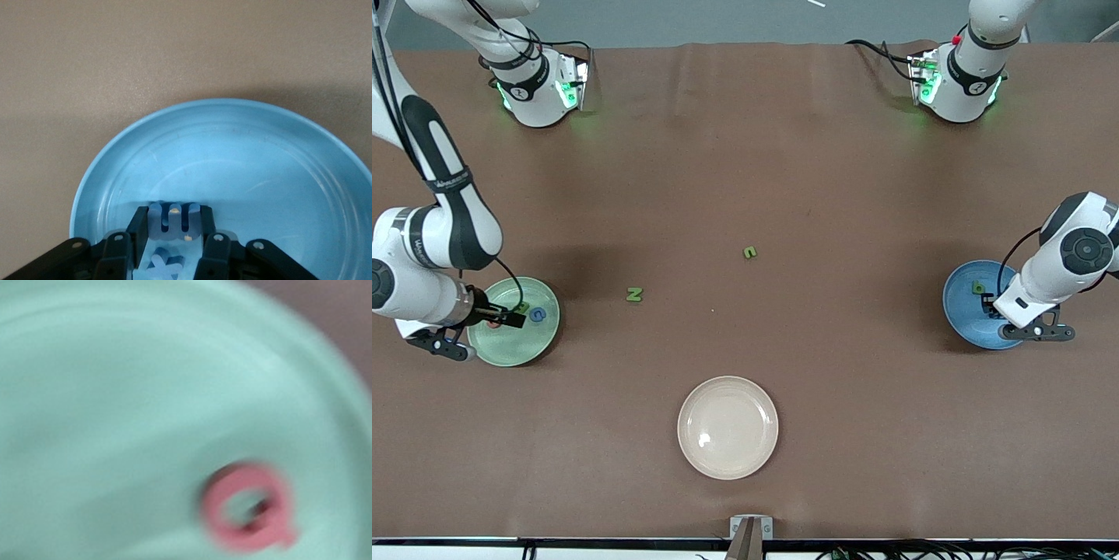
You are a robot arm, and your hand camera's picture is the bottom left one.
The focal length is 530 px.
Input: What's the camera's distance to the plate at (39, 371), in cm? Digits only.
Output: 17.4
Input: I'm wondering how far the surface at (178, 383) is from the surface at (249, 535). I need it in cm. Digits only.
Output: 6.0
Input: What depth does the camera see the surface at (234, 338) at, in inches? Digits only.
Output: 6.8
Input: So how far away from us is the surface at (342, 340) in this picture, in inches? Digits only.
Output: 7.4
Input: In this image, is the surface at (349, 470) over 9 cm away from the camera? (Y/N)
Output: Y.
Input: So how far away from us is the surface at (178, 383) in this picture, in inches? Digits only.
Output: 7.1
